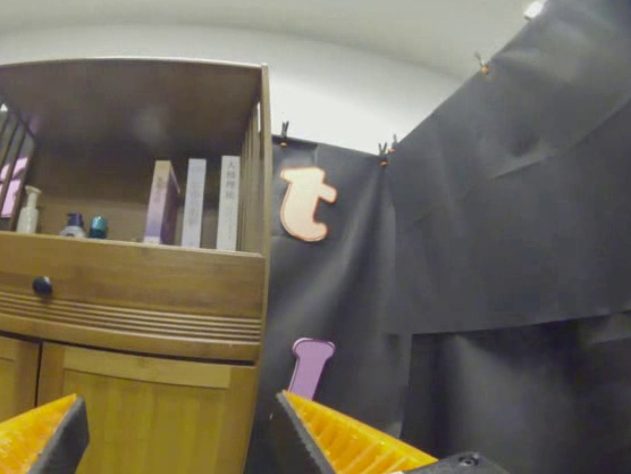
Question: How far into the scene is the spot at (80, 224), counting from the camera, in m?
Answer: 0.70 metres.

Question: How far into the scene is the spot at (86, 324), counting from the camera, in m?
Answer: 0.35 metres.

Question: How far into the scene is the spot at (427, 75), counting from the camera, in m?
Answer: 3.15 metres.

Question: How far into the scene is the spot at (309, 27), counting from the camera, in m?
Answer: 2.58 metres.

